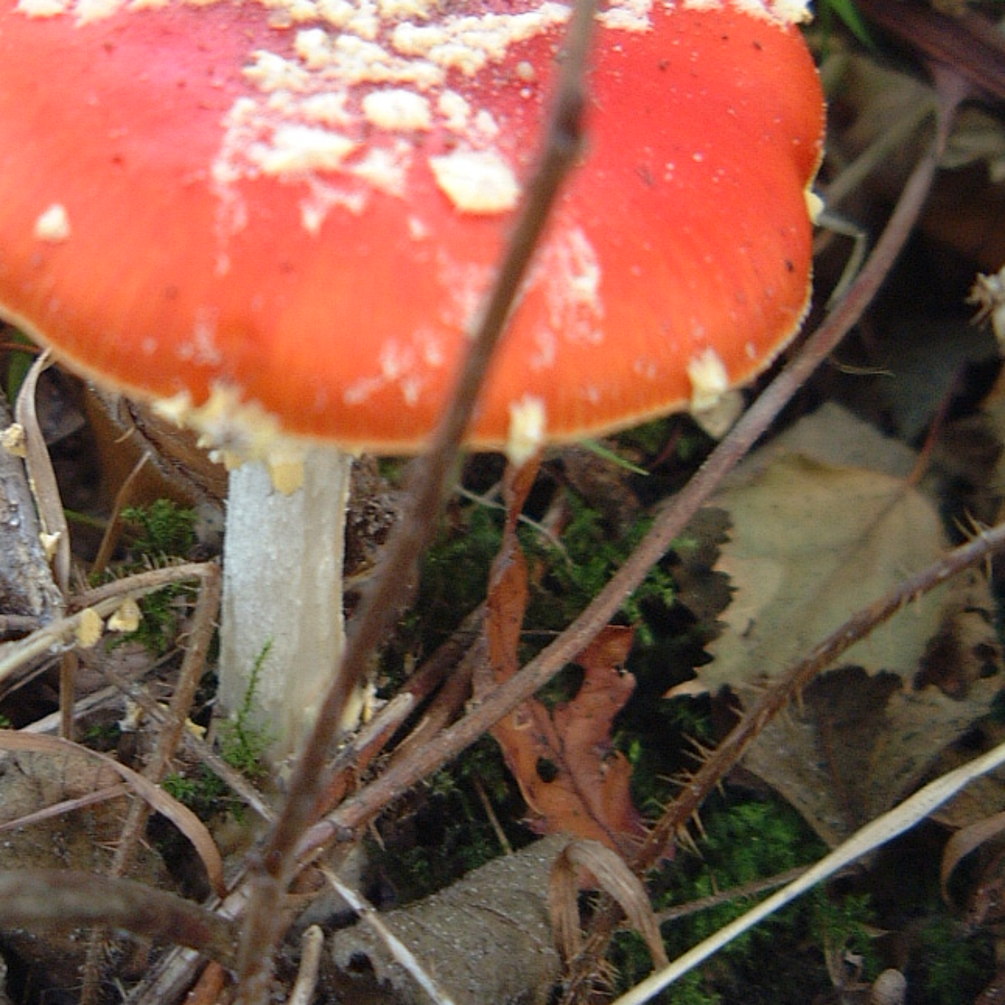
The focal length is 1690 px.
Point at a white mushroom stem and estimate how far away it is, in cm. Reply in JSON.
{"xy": [285, 595], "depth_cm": 21.4}
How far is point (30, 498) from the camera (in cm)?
22.5
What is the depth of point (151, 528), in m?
0.24
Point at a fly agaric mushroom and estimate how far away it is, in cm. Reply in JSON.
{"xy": [336, 140], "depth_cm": 16.0}
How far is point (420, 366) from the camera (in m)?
0.15
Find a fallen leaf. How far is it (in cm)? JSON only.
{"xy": [565, 730], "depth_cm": 21.3}
